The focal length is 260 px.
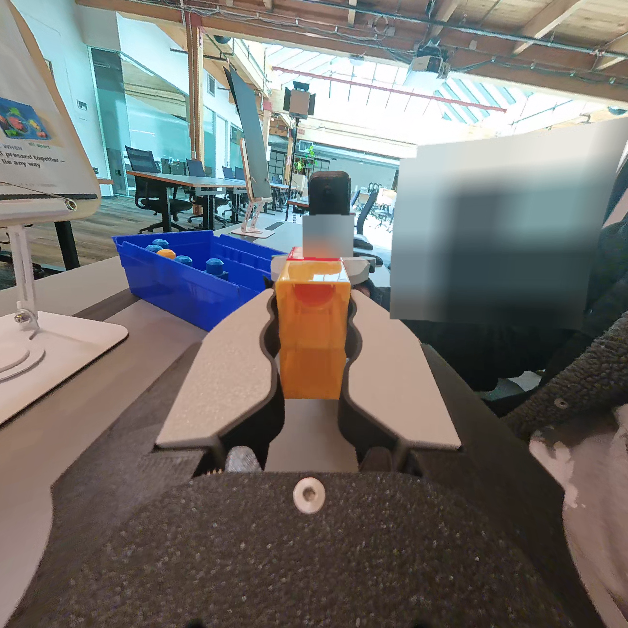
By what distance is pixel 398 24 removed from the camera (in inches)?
154.72

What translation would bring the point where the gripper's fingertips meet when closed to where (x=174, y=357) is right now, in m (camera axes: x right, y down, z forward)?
(-0.184, 0.067, 0.205)

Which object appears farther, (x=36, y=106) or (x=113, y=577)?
(x=36, y=106)

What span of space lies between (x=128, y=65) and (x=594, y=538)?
7417mm

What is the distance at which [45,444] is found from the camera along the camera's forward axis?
0.733ft

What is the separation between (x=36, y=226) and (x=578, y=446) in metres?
4.624

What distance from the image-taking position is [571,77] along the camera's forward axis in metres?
3.875

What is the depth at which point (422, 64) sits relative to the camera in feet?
12.017

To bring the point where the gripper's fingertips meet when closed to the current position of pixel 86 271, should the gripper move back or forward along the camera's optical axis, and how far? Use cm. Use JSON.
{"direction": "forward", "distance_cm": 39.8}

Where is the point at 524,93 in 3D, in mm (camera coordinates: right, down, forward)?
(3822, -4013, 4785)

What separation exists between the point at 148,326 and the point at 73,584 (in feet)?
1.393

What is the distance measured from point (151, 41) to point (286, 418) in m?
7.528

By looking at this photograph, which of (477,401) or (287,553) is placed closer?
(287,553)

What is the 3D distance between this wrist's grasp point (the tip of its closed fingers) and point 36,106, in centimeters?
40.1

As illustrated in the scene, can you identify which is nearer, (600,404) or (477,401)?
(477,401)

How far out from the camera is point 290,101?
2777 millimetres

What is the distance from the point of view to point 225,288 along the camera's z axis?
1.147 ft

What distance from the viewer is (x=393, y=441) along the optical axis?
0.207ft

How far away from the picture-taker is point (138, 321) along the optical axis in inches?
16.20

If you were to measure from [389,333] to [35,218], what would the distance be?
37.7cm

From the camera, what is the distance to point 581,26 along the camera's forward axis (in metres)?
3.418

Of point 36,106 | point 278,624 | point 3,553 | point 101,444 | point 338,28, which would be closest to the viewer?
point 278,624

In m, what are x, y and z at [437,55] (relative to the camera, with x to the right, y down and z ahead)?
(1.689, -3.551, 3.614)

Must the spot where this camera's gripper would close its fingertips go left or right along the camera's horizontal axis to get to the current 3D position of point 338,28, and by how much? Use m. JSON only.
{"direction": "right", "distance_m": 0.377}

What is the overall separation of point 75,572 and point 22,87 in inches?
17.95

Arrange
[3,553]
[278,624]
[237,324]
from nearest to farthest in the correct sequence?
[278,624] → [237,324] → [3,553]

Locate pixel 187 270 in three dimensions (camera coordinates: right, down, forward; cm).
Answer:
(-17.8, -6.2, 37.3)
